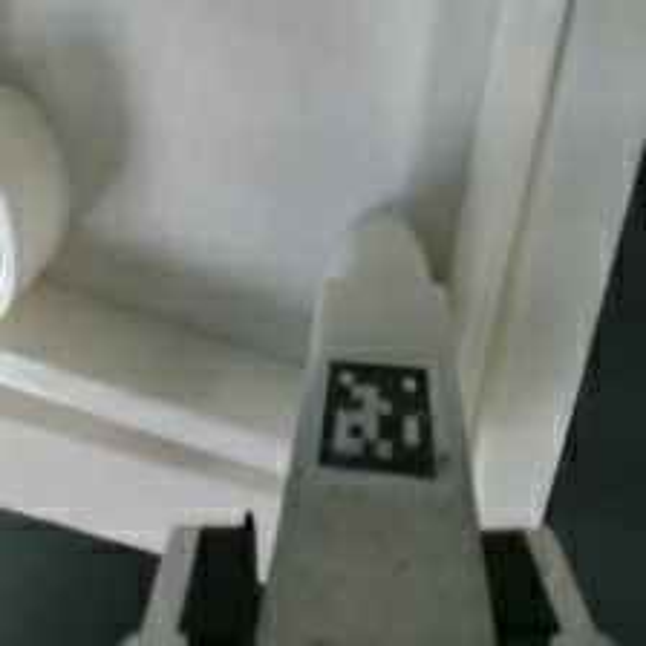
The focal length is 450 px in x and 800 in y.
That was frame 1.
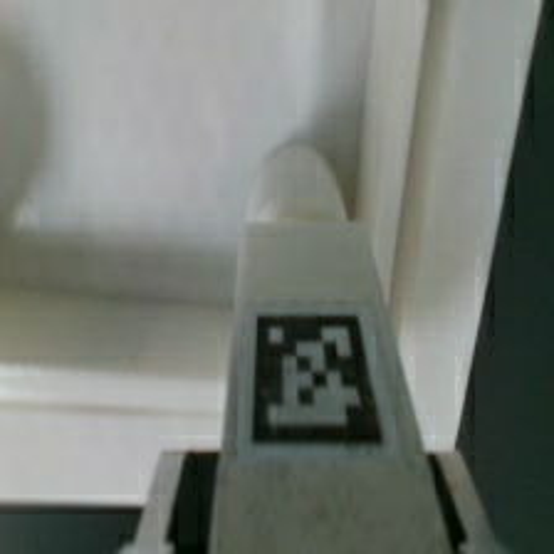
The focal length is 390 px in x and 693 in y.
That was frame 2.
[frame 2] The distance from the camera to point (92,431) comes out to 122 millimeters.
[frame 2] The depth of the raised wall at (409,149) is 100 millimeters.
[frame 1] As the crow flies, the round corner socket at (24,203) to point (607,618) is 214 millimeters.
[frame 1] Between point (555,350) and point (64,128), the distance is 144 millimeters.
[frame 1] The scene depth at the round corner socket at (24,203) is 125 millimeters.
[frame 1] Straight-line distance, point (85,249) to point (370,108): 95 millimeters.
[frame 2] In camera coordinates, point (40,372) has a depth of 117 millimeters.
